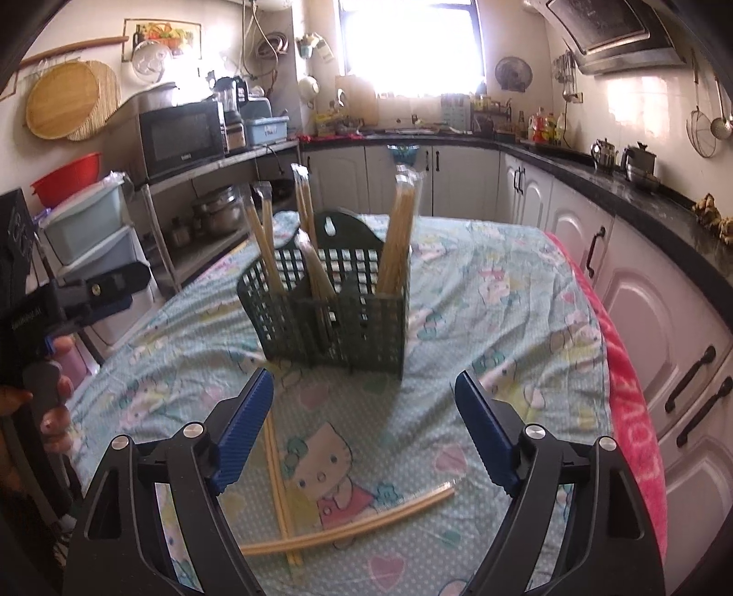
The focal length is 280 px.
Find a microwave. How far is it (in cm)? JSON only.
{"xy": [154, 146], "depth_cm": 65.7}
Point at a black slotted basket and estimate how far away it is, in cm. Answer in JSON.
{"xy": [357, 329], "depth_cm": 27.4}
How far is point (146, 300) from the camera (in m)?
0.79
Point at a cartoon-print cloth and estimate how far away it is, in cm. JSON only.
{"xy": [500, 305], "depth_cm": 38.1}
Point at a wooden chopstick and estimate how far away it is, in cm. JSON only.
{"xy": [444, 491], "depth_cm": 18.8}
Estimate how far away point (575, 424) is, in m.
0.21
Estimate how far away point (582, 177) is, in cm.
47.3
